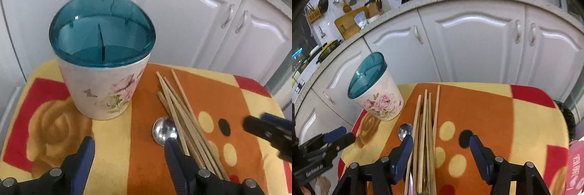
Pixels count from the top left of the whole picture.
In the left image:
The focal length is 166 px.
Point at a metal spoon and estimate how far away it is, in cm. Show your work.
Position in the image: (164, 131)
Opposite edges: (152, 137), (174, 124)
Span in the image = √((174 - 152)² + (137 - 124)²) = 26 px
Actual span ≈ 3.6 cm
Depth = focal length · actual span / span in the image = 166 · 3.6 / 26 = 23.0 cm
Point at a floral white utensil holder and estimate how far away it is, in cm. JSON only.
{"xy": [104, 90], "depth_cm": 17.4}
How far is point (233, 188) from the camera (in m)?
0.06
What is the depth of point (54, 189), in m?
0.07
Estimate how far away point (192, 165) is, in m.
0.08
